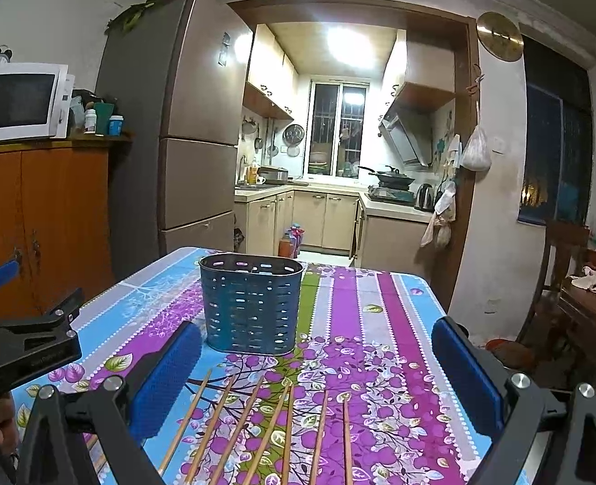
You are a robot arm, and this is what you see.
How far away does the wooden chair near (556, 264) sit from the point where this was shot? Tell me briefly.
1.24 m or so.

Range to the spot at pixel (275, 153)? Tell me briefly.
About 3.64 m from the camera.

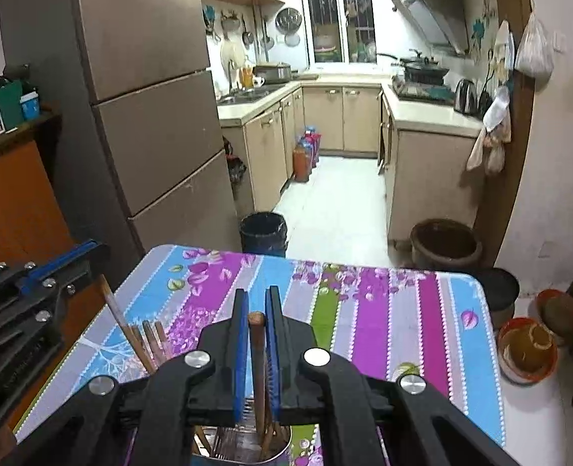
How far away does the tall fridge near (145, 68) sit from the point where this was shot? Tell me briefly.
0.75 m or so.

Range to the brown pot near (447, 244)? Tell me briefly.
About 1.49 m from the camera.

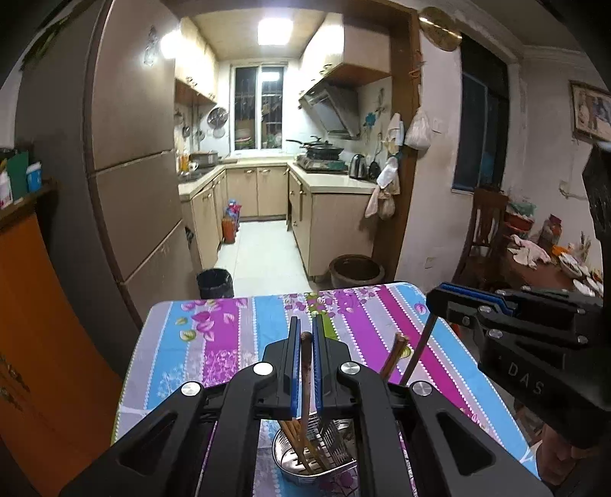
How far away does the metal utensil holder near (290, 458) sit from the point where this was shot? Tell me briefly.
0.27 m or so.

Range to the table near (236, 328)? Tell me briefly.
About 0.51 m from the camera.

